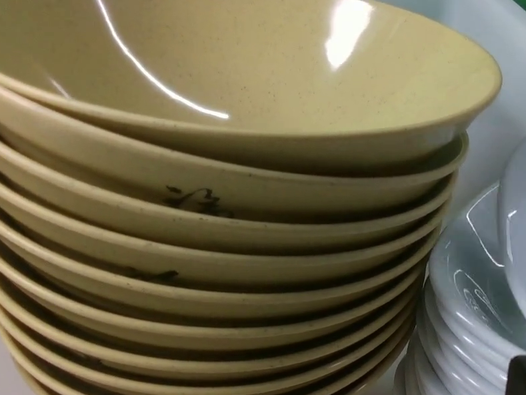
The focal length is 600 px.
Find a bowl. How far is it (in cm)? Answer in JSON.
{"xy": [350, 85], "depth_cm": 33.8}
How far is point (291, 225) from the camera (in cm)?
19.8
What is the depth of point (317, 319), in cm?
22.6
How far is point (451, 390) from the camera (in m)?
0.260
